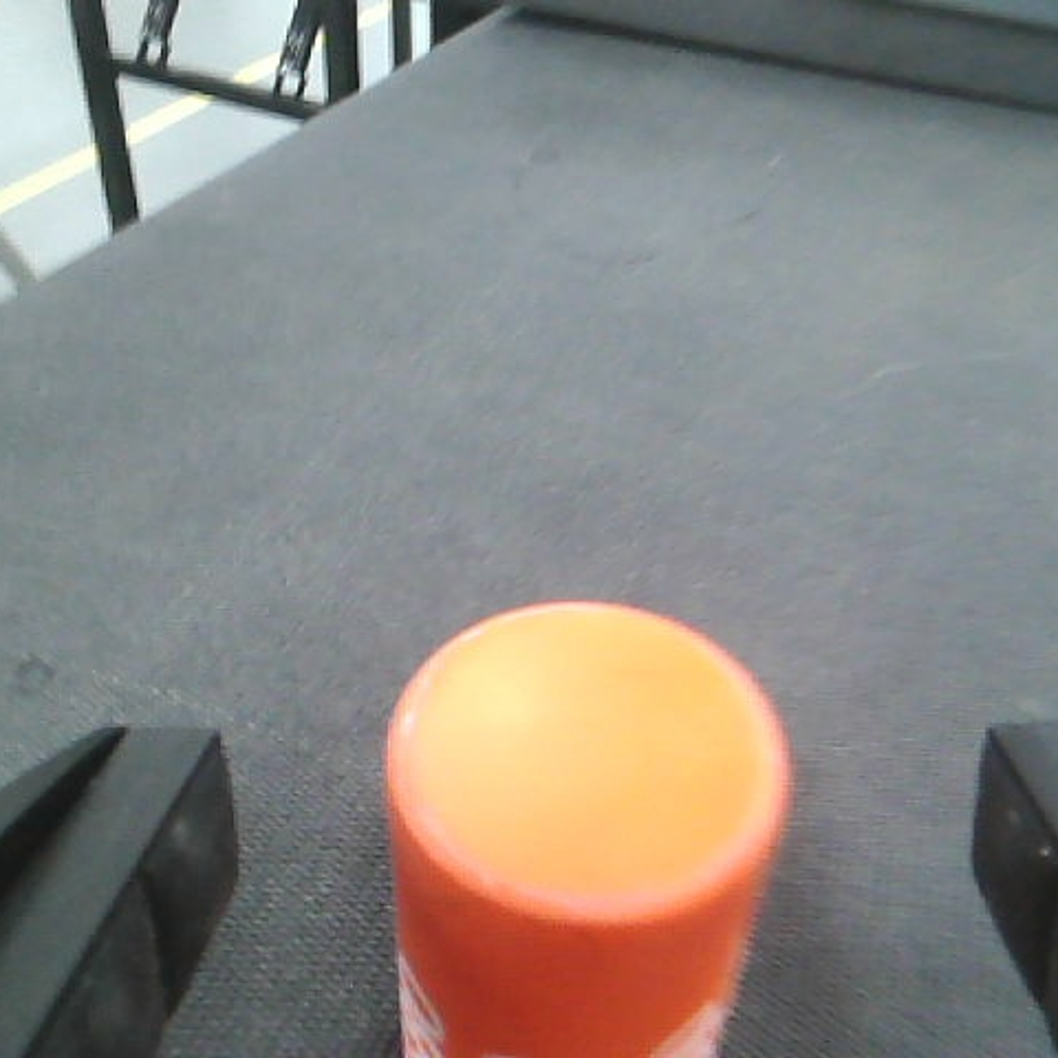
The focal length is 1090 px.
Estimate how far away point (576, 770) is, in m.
0.106
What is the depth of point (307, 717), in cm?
20.6
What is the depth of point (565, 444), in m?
0.281
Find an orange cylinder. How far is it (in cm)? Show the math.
Location: (589, 759)
Edge pixels: (391, 829), (781, 829)
Span in pixels = 781 − 391 = 390 px
Actual span ≈ 3.7 cm
Depth = focal length × actual span ÷ span in pixels = 1090 × 3.7 ÷ 390 = 10.3 cm
